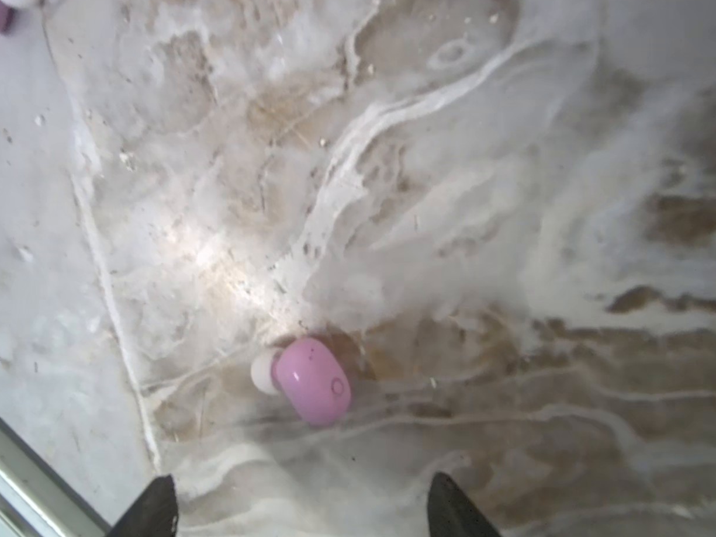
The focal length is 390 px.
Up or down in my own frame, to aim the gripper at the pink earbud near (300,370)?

Up.

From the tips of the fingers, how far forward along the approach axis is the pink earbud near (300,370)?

17 mm.

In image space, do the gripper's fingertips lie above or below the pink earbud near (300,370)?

Below.

